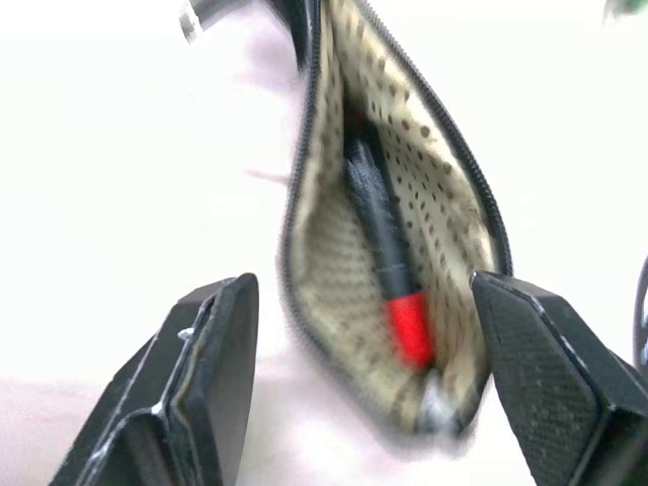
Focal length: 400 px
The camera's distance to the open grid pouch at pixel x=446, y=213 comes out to 5.9 in.
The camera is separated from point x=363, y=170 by 6.9 in.
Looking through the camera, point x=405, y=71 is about 5.8 in away.
